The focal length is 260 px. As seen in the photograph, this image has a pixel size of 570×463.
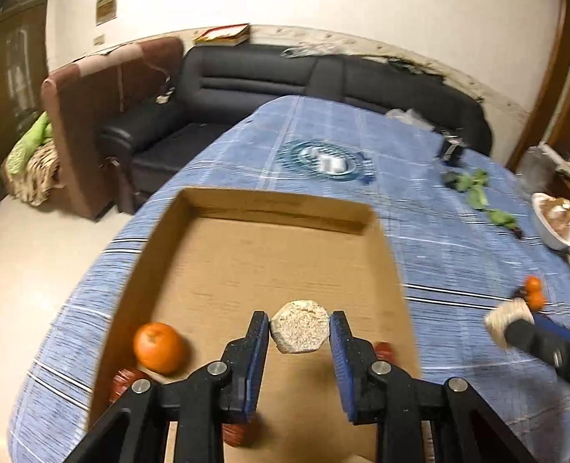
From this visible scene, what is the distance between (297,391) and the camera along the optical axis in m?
0.15

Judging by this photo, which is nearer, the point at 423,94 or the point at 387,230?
the point at 387,230

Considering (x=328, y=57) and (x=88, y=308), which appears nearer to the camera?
(x=88, y=308)

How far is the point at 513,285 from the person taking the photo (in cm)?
24.2

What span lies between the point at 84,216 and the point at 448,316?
1780 millimetres

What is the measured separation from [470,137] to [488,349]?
130.0cm

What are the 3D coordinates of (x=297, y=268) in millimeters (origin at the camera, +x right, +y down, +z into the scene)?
(11, 33, 232)

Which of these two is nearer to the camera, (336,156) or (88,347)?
(88,347)

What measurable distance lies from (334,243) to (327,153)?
8.08 inches

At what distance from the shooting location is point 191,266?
220mm

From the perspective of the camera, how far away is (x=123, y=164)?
1087 mm

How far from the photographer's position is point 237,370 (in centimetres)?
7.8

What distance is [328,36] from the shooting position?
1.16m

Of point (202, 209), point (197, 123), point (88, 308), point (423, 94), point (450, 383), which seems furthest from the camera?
point (197, 123)

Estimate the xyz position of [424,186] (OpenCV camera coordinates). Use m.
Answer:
(0.228, -0.077, 0.375)

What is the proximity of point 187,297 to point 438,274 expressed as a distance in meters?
0.26

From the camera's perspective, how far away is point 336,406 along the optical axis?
0.472ft

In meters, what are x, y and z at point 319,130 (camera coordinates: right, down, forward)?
(0.064, -0.200, 0.475)

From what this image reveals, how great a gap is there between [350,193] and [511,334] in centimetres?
26.5

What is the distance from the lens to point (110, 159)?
1.10m

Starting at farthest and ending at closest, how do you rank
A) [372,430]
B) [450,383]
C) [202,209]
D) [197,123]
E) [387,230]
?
[197,123] → [387,230] → [202,209] → [372,430] → [450,383]

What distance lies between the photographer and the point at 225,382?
7.2 cm

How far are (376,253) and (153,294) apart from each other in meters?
0.20
